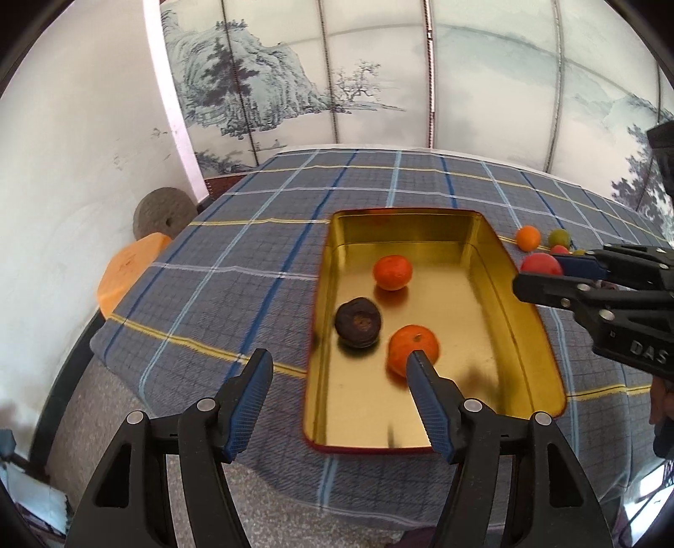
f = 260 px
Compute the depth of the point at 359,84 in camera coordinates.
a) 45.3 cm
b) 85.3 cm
b) 85.3 cm
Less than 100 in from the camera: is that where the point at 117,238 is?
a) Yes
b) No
a) Yes
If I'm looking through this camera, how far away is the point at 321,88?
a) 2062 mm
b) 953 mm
b) 953 mm
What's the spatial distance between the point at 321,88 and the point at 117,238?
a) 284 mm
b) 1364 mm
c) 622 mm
b) 1364 mm
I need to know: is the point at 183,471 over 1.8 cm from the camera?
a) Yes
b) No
a) Yes
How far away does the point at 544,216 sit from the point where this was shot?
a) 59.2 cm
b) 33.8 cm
b) 33.8 cm
